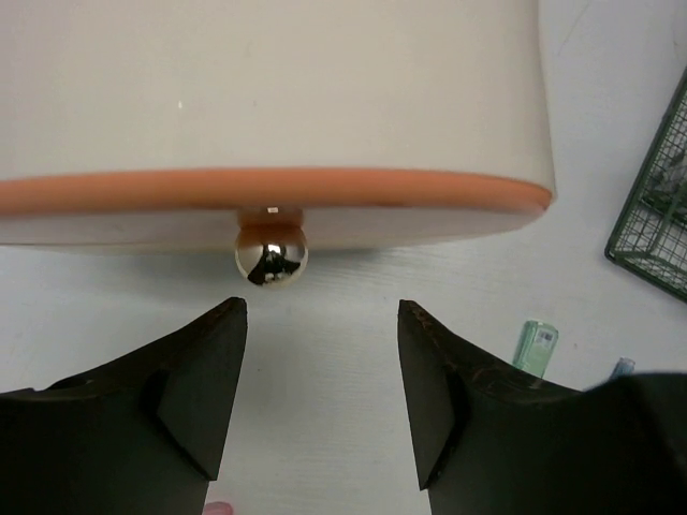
Question: closest to cam between the spot at pixel 497,236 and the spot at pixel 331,26? Use a full sentence.
Answer: Measured from the camera, the closer of the spot at pixel 497,236 and the spot at pixel 331,26 is the spot at pixel 331,26.

Question: Let me know the depth of the spot at pixel 107,232. [cm] No need to be exact. Use a full sentence.
Answer: The depth at the spot at pixel 107,232 is 12 cm.

Question: Ranking the spot at pixel 298,372 and the spot at pixel 481,82 by distance from the camera, which comes out farther? Use a full sentence.
Answer: Between the spot at pixel 298,372 and the spot at pixel 481,82, the one lying at greater depth is the spot at pixel 298,372.

Question: I'd like the distance from the camera to the spot at pixel 406,92. [cm] No need to be exact. Use a full sentence.
Answer: The camera sees the spot at pixel 406,92 at a depth of 10 cm.

Question: So how far away from us is the spot at pixel 303,459 in this picture? [cm] No need to be exact. Use a full sentence.
Answer: From the lens, the spot at pixel 303,459 is about 34 cm away.

Question: Estimate the real-world distance between the spot at pixel 298,372 and the spot at pixel 303,459. [cm] No need to be exact. Use a full sentence.
Answer: Taking depth into account, the spot at pixel 298,372 and the spot at pixel 303,459 are 7 cm apart.

Question: What's the distance between the spot at pixel 481,82 and the spot at pixel 497,236? [cm] No need to be exact. Use a full sentence.
Answer: The direct distance between the spot at pixel 481,82 and the spot at pixel 497,236 works out to 28 cm.

